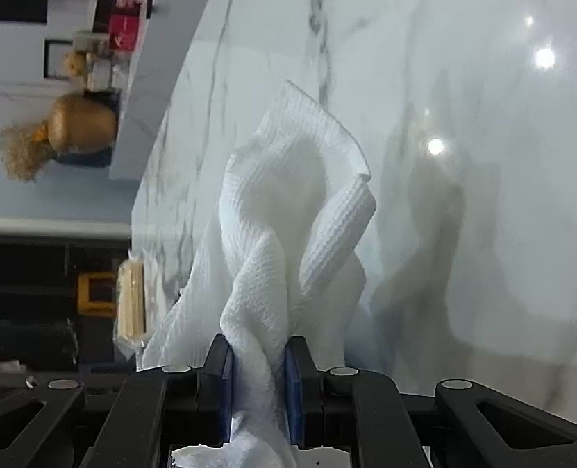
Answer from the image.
The image puts point (382, 133) at a depth of 0.212 m.
The image puts point (378, 12) at a depth of 0.215 m.
The image puts point (44, 176) at a depth of 2.623 m.
The image puts point (546, 437) at a depth of 0.070 m.
The image puts point (481, 390) at a depth of 0.088 m.
The image puts point (175, 223) at a depth of 0.580 m.
The image puts point (140, 112) at a depth of 2.134 m.
